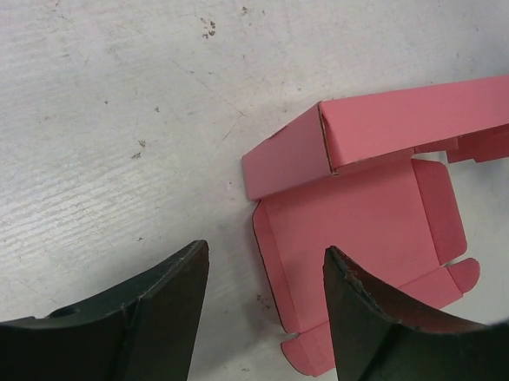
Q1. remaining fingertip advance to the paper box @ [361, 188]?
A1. 2.7 inches

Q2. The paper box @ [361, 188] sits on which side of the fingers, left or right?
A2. right

